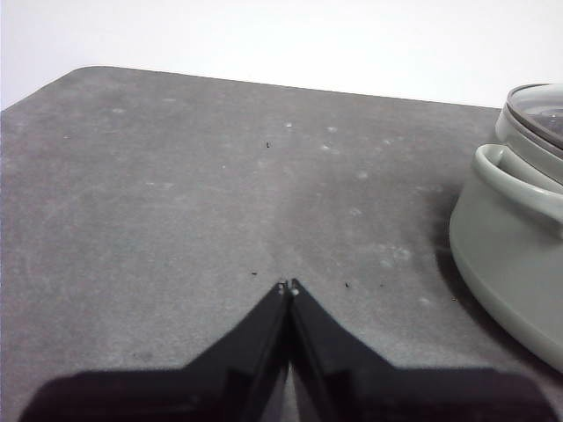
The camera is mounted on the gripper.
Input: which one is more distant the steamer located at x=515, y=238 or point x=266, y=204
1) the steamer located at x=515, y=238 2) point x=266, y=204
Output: 2)
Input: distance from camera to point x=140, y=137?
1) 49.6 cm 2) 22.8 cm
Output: 1)
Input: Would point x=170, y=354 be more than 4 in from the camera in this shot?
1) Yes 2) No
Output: 1)
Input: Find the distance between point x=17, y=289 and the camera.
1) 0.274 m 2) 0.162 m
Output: 1)
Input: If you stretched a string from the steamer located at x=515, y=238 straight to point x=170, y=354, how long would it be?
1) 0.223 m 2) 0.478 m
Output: 1)
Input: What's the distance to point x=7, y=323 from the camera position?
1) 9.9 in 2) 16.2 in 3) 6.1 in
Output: 1)
